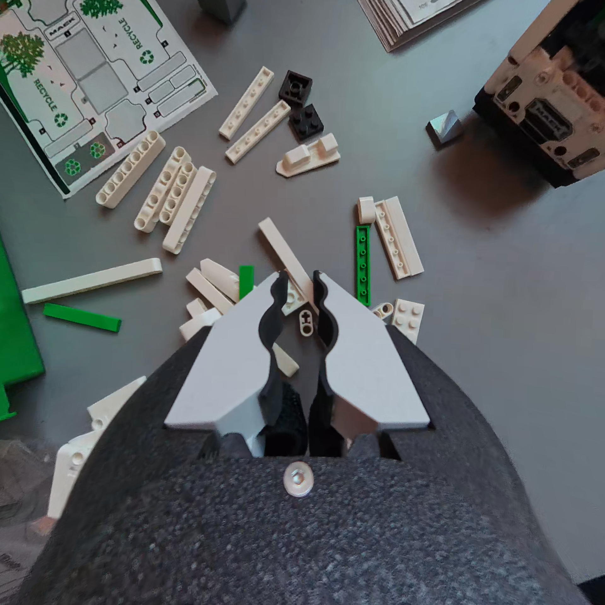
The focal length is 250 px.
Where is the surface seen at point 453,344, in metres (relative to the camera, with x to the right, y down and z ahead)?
(0.090, 0.025, 0.152)

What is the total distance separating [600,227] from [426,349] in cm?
12.4

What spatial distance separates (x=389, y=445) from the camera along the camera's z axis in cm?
6.1

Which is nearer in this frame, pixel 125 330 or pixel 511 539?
pixel 511 539

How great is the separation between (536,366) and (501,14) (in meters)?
0.211

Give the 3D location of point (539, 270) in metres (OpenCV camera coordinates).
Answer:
(0.140, -0.019, 0.150)

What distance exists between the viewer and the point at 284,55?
15.7cm

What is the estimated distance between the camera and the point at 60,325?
0.528 feet

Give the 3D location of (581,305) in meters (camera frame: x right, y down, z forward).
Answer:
(0.163, 0.002, 0.148)

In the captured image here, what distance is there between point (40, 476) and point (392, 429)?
0.203 m

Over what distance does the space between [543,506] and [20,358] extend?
0.315 metres

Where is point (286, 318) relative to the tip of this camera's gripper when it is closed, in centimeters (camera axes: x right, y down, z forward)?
(-1.0, 2.4, 0.3)

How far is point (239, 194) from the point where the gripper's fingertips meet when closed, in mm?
65

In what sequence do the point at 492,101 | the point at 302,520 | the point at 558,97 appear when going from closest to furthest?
the point at 302,520, the point at 558,97, the point at 492,101

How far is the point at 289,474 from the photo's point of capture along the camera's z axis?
51 mm

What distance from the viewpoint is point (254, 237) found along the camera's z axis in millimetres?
157

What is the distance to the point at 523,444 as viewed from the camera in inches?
5.85

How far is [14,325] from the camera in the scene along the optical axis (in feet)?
0.492

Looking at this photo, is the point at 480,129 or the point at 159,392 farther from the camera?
the point at 480,129

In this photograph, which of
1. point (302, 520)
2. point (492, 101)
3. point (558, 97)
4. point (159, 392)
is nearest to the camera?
point (302, 520)

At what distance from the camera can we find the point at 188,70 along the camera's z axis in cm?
15.8

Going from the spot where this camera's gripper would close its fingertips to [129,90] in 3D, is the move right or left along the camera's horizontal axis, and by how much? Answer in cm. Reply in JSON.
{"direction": "left", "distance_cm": 10.9}

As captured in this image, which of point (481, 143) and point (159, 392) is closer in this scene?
point (159, 392)

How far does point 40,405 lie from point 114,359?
56 millimetres

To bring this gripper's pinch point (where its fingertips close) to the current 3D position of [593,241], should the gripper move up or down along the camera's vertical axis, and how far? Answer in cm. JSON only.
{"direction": "up", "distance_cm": 2.1}

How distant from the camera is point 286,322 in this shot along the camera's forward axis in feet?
0.509

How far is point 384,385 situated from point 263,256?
0.110 m
